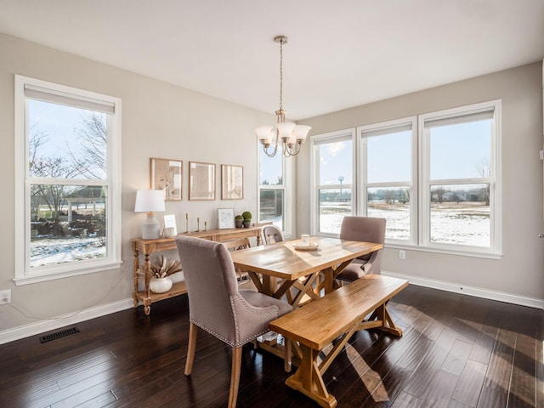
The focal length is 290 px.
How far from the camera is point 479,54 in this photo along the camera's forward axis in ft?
9.78

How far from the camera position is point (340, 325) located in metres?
1.79

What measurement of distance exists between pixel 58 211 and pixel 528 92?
16.7ft

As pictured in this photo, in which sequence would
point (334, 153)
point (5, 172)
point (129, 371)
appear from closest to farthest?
point (129, 371), point (5, 172), point (334, 153)

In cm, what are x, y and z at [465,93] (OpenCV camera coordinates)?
(240, -137, 363)

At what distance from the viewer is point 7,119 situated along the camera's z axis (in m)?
2.53

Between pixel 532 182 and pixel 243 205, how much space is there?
358 centimetres

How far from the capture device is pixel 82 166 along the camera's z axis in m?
3.02

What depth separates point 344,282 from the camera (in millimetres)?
3297

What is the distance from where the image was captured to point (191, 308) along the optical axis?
6.70 ft

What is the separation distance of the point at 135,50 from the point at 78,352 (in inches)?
107

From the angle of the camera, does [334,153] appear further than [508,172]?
Yes

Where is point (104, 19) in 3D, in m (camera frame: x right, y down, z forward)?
(-1.33, -1.48, 2.34)

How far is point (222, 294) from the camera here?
1709 millimetres

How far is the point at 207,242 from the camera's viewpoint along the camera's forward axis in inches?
66.8

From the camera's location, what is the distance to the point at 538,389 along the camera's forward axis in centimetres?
186

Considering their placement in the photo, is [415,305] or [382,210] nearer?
[415,305]

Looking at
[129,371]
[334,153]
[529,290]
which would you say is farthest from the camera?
[334,153]

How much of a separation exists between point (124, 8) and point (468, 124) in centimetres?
390

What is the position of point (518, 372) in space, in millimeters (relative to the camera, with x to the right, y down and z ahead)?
(1723, 1177, 2039)

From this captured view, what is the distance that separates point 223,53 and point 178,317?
8.93 feet

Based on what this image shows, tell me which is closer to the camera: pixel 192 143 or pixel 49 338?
pixel 49 338

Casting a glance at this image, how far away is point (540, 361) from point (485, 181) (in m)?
2.06
